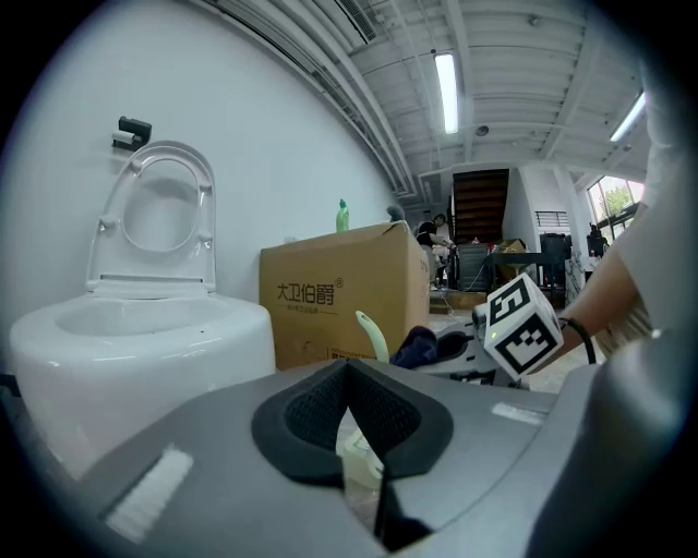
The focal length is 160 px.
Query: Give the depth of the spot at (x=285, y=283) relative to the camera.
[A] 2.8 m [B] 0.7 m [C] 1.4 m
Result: [B] 0.7 m
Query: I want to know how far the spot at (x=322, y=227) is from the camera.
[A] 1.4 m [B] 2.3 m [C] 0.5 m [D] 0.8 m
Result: [A] 1.4 m
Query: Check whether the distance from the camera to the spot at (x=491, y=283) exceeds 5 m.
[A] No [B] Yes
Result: [A] No
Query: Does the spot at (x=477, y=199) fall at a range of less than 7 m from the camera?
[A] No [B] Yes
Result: [B] Yes
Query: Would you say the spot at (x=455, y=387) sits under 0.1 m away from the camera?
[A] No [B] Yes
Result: [B] Yes
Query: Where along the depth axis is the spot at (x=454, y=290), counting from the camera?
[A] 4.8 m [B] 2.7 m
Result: [B] 2.7 m
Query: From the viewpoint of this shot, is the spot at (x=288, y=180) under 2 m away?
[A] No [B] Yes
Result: [B] Yes
